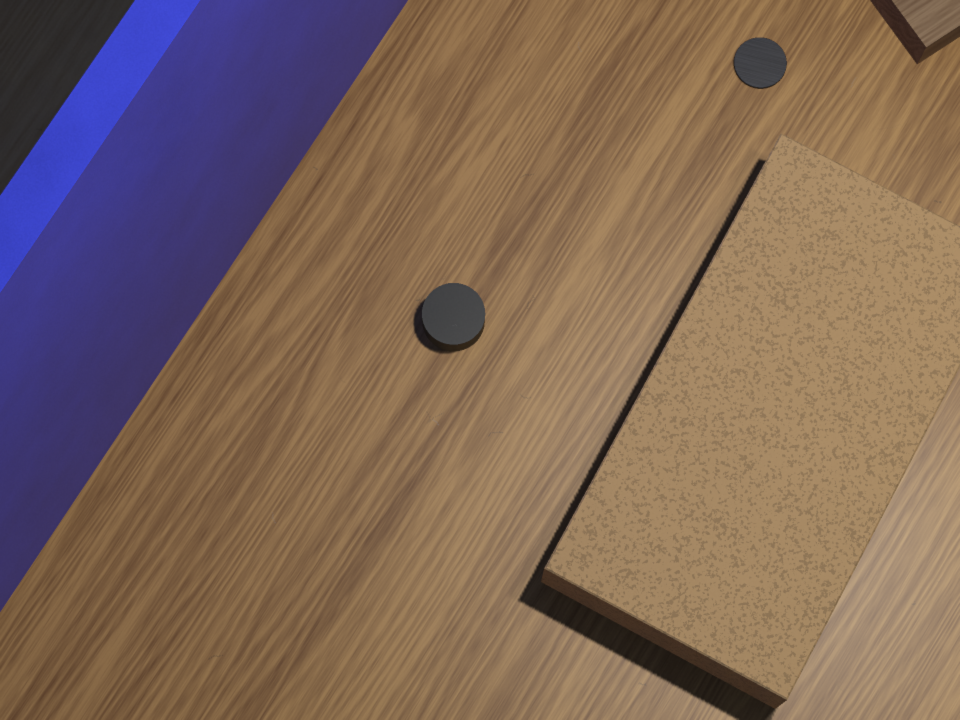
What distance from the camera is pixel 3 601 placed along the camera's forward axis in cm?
125.0

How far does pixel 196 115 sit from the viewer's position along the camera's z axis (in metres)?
1.08

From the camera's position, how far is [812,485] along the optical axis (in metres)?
1.23

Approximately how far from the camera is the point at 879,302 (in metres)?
1.24

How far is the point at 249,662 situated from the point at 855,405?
0.984 ft

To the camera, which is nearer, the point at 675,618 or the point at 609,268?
the point at 675,618

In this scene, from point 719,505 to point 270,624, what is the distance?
0.21 meters

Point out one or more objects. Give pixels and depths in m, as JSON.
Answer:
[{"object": "box", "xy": [772, 425], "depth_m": 1.231}]

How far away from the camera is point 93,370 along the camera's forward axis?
45.64 inches

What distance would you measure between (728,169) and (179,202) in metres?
0.30

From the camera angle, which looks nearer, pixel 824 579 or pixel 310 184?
pixel 824 579

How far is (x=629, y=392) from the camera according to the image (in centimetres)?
128.1

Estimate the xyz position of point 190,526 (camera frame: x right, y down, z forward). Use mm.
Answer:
(-134, 77, 1266)

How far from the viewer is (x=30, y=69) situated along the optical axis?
2.17m

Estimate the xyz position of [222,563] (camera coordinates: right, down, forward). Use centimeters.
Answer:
(-11.9, 9.4, 126.2)

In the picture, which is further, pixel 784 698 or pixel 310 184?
pixel 310 184

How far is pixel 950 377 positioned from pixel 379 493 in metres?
0.27

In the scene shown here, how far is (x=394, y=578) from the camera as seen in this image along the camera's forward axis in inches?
49.66
